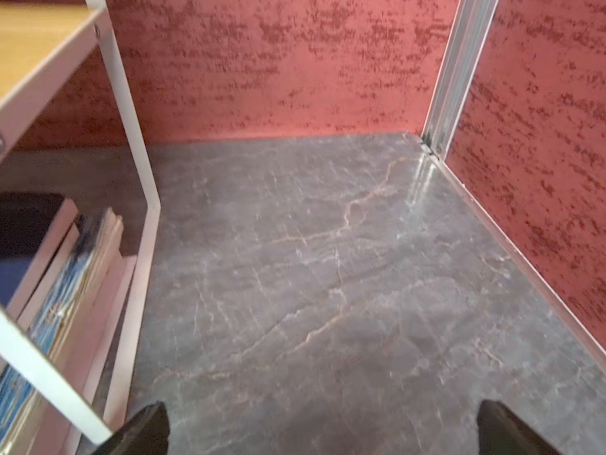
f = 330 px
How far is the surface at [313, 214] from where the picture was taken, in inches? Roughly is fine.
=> 13 inches
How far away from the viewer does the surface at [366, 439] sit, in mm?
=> 195 millimetres
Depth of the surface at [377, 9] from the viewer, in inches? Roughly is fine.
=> 16 inches
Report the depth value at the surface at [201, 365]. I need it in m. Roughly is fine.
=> 0.22 metres
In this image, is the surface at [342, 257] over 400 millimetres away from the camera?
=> no
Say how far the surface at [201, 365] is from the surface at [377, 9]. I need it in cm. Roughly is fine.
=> 41 centimetres
